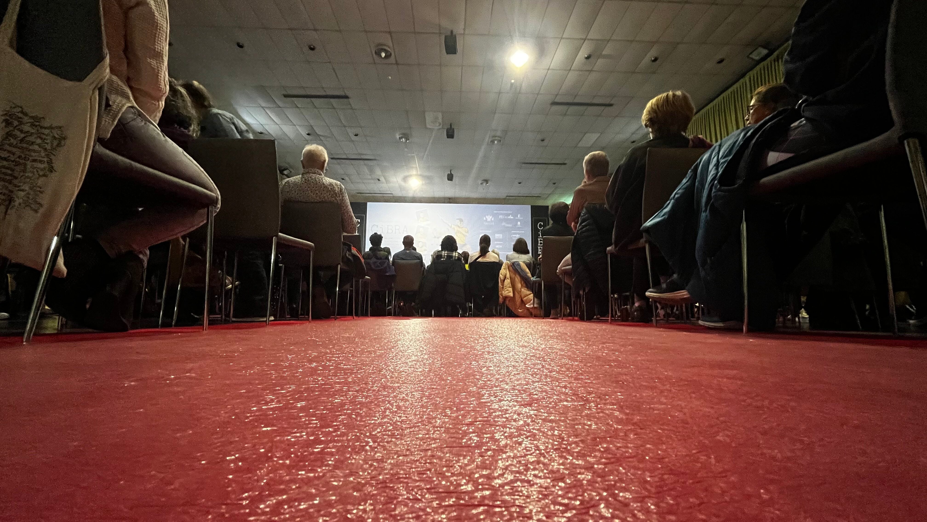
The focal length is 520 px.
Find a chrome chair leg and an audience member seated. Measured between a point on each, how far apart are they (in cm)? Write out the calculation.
Chrome chair leg: at (44, 281), depth ≈ 149.9 cm
Audience member seated: at (629, 191), depth ≈ 267.8 cm
Gap across the image ≈ 209.6 cm
Depth gap = 267.8 - 149.9 = 117.9 cm
Total distance = √(gap across the image² + depth gap²) = √(209.6² + 117.9²) = 240.5 cm
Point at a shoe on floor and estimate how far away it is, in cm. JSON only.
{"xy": [116, 294], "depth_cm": 171.6}
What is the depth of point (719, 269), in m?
1.92
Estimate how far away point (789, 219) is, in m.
2.03
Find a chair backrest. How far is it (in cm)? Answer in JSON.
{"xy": [242, 186], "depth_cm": 246.6}
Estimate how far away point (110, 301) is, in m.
1.70
